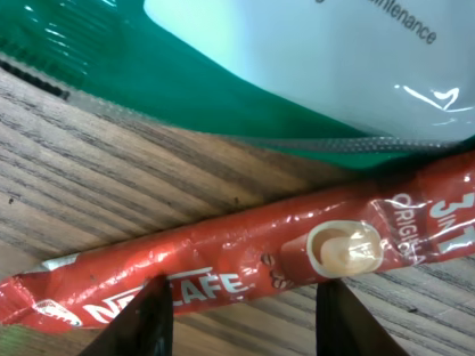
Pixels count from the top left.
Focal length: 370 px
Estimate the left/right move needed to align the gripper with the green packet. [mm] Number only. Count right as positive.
18
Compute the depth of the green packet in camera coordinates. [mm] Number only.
58
